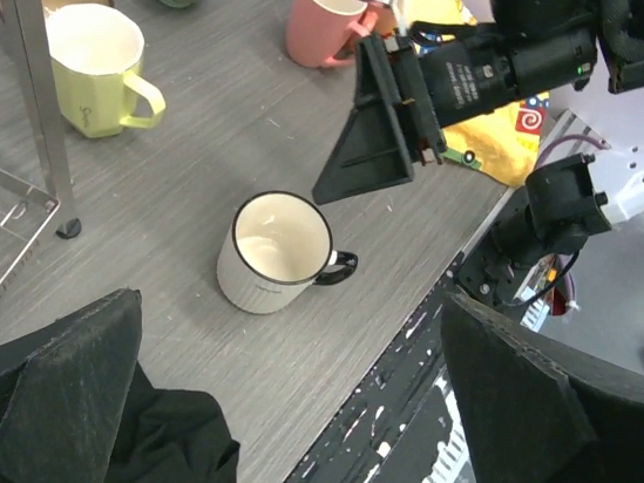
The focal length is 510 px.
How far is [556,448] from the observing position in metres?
0.084

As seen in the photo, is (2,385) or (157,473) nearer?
(2,385)

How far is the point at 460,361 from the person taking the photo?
0.131 meters

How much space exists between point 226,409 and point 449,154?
16.49 inches

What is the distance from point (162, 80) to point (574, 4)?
429mm

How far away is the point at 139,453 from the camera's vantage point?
1.107 feet

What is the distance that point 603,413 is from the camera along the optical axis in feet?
0.232

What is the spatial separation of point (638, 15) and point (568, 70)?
46 mm

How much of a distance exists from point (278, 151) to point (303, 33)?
0.500 feet

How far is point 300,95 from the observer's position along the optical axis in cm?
63.3

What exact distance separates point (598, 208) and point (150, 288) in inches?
17.20

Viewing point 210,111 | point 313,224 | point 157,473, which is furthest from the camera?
point 210,111

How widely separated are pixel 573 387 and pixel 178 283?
1.442 feet

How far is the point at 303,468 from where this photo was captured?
0.453 m

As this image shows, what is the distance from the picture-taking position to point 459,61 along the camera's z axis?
1.121ft

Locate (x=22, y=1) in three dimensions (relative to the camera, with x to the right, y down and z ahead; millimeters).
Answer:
(-149, -120, 242)

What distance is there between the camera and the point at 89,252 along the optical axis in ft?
1.519

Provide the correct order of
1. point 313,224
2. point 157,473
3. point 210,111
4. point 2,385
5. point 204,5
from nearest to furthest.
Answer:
point 2,385 → point 157,473 → point 313,224 → point 210,111 → point 204,5

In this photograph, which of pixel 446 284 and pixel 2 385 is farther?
pixel 446 284

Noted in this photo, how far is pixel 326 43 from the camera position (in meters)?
0.611

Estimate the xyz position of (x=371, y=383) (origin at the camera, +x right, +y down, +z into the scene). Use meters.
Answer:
(0.048, 0.142, 0.508)

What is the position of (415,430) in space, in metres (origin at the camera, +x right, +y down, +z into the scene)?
(0.091, 0.185, 0.501)

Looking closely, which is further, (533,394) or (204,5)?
(204,5)
